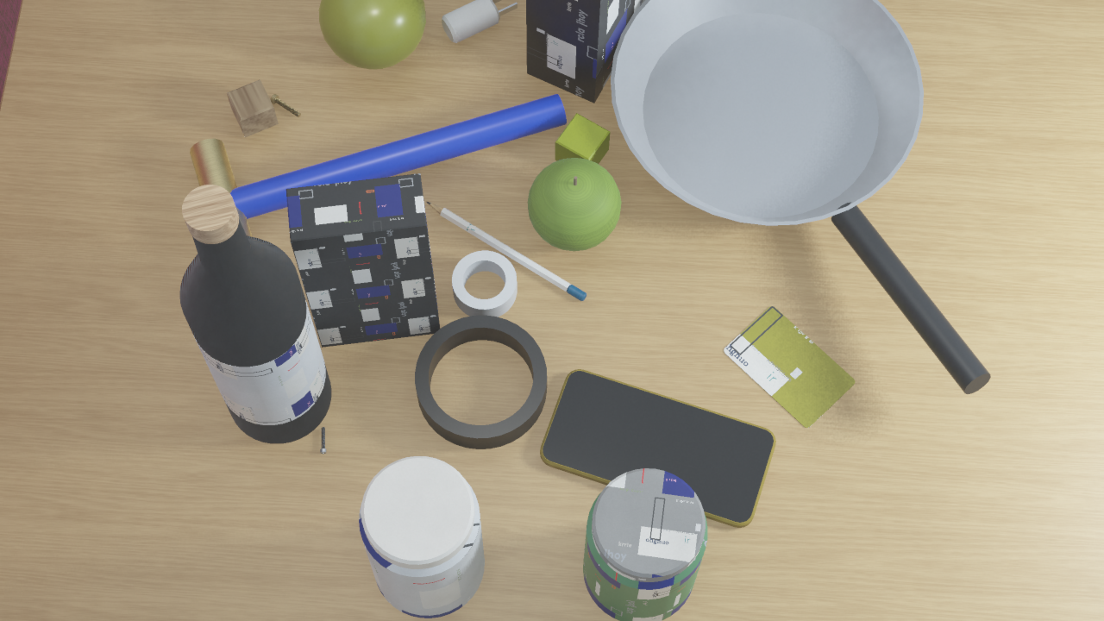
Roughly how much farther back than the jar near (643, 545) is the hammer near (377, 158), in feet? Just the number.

0.7

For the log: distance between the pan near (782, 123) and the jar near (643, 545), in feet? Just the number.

1.4

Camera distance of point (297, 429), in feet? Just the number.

4.0

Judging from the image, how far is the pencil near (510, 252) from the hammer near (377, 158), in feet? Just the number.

0.4

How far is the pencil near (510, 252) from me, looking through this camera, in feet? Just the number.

4.3

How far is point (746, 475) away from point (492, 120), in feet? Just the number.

1.1

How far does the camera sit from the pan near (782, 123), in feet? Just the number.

4.4

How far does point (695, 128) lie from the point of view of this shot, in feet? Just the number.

4.4

